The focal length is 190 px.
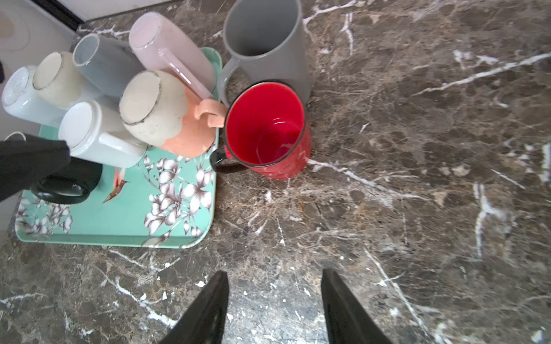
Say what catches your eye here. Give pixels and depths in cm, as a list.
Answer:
- tray [119,229]: 32.3 cm
- tabletop [417,178]: 22.2 cm
- red mug [267,134]: 27.5 cm
- bottom-up mugs [155,104]: 21.7 cm

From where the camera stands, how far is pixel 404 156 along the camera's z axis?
23.0cm

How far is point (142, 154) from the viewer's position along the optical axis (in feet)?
1.022

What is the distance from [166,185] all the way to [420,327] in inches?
14.45

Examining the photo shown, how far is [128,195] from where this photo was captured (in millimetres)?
331

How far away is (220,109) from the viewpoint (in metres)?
0.254

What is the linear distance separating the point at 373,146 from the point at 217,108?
8.03 inches

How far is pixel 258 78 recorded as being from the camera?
0.204 m

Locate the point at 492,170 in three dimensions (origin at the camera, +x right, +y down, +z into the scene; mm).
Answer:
(230, 1, 204)

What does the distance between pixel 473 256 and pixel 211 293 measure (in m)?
0.257

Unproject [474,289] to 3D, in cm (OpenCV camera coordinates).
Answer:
(19.6, 11.0, 18.9)

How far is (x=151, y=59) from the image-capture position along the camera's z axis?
249 mm

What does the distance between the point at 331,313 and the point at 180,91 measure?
10.19 inches

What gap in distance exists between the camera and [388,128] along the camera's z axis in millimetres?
241

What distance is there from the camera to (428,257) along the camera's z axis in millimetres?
204

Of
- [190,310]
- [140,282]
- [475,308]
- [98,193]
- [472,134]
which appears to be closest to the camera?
[190,310]

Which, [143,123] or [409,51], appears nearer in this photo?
[143,123]

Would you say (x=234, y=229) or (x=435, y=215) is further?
(x=234, y=229)
